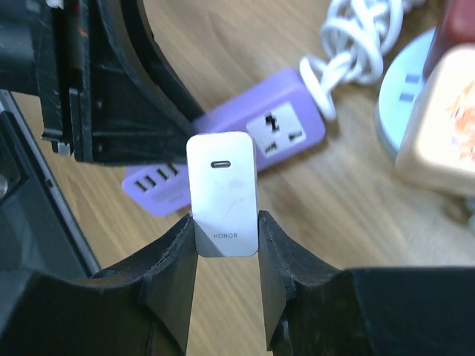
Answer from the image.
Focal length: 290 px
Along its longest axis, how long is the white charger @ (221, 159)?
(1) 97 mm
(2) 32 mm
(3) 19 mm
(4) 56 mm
4
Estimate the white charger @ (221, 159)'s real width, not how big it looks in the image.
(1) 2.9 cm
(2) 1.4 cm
1
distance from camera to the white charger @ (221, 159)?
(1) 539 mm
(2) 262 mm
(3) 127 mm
3
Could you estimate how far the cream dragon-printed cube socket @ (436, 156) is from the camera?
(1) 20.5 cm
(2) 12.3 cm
2
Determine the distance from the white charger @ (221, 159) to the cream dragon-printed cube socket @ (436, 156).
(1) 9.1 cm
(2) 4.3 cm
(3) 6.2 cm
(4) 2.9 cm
1
